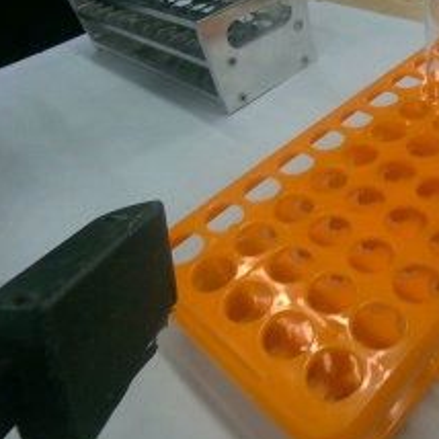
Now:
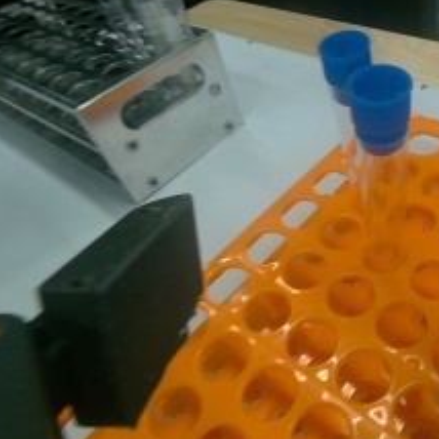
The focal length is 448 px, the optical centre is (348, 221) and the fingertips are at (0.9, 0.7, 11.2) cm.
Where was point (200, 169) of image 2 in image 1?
[279, 91]
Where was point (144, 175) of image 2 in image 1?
[237, 90]
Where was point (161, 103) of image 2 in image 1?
[256, 30]
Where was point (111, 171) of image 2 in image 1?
[212, 83]
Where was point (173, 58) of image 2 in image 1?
out of view
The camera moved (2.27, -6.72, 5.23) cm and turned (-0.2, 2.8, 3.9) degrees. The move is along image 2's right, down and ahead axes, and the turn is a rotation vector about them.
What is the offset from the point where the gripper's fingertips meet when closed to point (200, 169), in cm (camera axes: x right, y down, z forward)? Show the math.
In image 1: (279, 91)
Lens distortion: small
With the camera's turn undone = (279, 91) rotated by (0.2, -2.8, -3.9) degrees = (247, 94)
Shift in y = 94 - 169 = -75 px
Pixels from centre = 94 - 221 = -127 px
Depth = (focal length × move down - pixels from centre × move ahead) / shift = (448 × (-6.72) - (-127) × 5.23) / (-75) = (-3010.56 - (-664.21)) / (-75) = -2346.35 / (-75) = 31.3 cm
Right of the camera = (x - centre x) × depth / focal length = (200 - 348) × 31.3 / 448 = -10.3 cm
Down from the camera = (y - centre y) × depth / focal length = (169 - 221) × 31.3 / 448 = -3.6 cm
Offset = (right, down, depth) - fingertips = (-10.3, -3.6, 31.3) - (0.9, 0.7, 11.2) = (-11.2, -4.3, 20.1) cm
Is that point where the fingertips would close? no
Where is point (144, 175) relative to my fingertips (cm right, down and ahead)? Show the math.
In image 1: (237, 90)
Lens distortion: small
With the camera's turn undone = (237, 90) rotated by (0.2, -2.8, -3.9) degrees = (204, 95)
Shift in y = 95 - 175 = -80 px
Pixels from centre = 95 - 221 = -126 px
Depth = (focal length × move down - pixels from centre × move ahead) / shift = (448 × (-6.72) - (-126) × 5.23) / (-80) = (-3010.56 - (-658.98)) / (-80) = -2351.58 / (-80) = 29.4 cm
Right of the camera = (x - centre x) × depth / focal length = (144 - 348) × 29.4 / 448 = -13.4 cm
Down from the camera = (y - centre y) × depth / focal length = (175 - 221) × 29.4 / 448 = -3.0 cm
Offset = (right, down, depth) - fingertips = (-13.4, -3.0, 29.4) - (0.9, 0.7, 11.2) = (-14.3, -3.7, 18.2) cm
Is that point where the fingertips would close? no
